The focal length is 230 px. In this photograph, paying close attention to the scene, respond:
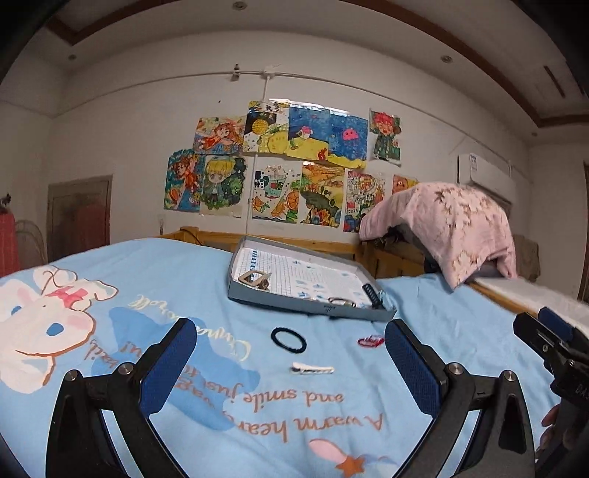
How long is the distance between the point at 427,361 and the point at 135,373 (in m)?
0.107

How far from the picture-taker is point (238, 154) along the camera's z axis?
1.195 meters

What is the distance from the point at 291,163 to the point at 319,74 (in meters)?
0.692

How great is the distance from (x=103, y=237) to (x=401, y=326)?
5.842 ft

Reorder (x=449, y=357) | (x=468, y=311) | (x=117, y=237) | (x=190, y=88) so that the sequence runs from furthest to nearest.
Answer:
(x=117, y=237)
(x=190, y=88)
(x=468, y=311)
(x=449, y=357)

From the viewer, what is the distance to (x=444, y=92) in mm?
1181

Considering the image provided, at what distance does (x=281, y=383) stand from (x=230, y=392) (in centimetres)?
6.2

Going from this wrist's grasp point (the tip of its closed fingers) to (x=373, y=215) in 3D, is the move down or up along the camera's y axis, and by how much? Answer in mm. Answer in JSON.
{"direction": "up", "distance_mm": 258}

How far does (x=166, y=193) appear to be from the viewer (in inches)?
47.10

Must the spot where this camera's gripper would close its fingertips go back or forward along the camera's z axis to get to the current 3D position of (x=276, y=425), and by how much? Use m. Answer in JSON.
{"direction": "forward", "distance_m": 0.044}

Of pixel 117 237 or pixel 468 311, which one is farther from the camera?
pixel 117 237

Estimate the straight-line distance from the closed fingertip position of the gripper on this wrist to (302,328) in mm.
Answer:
253

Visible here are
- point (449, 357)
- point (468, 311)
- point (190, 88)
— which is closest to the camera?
point (449, 357)

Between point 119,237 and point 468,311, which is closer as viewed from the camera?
point 468,311

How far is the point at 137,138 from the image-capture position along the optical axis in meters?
1.100

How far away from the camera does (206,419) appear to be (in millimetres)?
158

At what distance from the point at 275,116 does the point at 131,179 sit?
1003 mm

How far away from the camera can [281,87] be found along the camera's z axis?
3.710 ft

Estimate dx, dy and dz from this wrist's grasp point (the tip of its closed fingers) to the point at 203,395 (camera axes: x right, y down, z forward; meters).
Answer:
(-0.089, 0.106, 0.055)

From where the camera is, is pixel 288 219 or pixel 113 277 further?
pixel 288 219

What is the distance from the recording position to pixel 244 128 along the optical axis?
1.167 meters

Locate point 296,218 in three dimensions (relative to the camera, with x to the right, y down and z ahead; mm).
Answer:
(31, -221, 1296)

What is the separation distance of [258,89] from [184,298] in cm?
136.1

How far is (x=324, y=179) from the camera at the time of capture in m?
1.266

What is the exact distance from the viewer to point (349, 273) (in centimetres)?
64.8

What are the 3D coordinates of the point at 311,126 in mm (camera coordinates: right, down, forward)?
(121, -779, 1197)

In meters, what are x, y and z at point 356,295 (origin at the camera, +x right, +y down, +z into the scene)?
(0.154, 0.092, 0.521)
